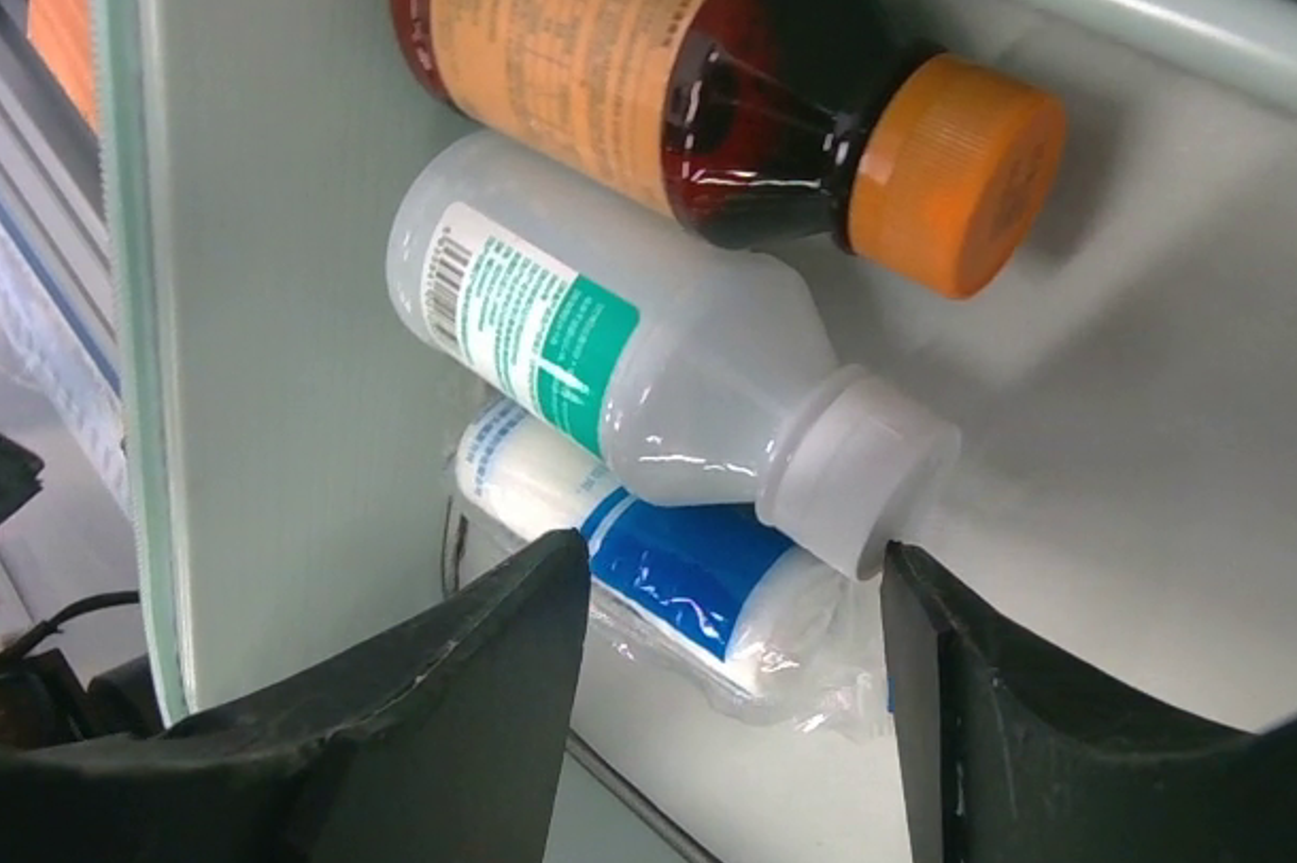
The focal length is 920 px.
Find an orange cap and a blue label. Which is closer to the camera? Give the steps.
Orange cap: at (966, 137), depth ~ 10.6 cm
Blue label: at (685, 557), depth ~ 16.7 cm
Comparison: 10.6 < 16.7
Closer: orange cap
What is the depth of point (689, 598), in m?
0.166
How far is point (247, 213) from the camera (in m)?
0.149
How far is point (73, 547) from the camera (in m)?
0.464
